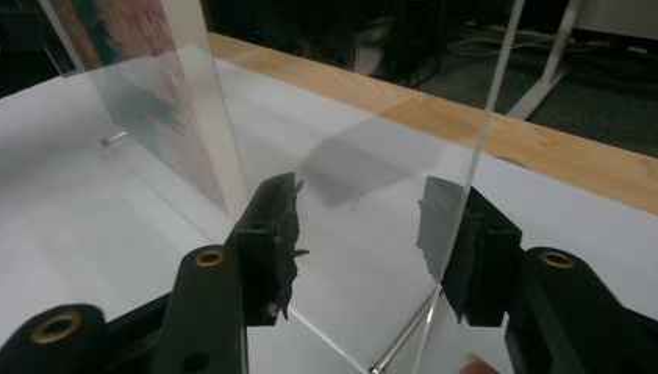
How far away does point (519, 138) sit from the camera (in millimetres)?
305

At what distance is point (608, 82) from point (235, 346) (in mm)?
1884

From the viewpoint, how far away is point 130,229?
0.250m

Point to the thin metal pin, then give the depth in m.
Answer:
(404, 340), 0.173 m

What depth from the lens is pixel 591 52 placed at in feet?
5.195

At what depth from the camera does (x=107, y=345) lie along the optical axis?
5.7cm

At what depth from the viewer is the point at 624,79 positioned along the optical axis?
4.689ft

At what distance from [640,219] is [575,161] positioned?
0.080 metres

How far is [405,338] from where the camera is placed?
17.3cm

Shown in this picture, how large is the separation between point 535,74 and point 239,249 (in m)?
1.830

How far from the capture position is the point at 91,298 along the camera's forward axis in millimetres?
211

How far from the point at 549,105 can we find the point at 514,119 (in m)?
1.283

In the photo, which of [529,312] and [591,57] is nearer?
[529,312]

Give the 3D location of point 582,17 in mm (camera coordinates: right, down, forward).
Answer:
(952, -636, 1270)

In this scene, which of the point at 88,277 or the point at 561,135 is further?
the point at 561,135

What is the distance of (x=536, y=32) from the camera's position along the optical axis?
1.779m

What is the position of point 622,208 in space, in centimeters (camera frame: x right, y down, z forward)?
(18.8, 1.4, 21.6)

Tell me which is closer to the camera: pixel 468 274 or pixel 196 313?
pixel 196 313
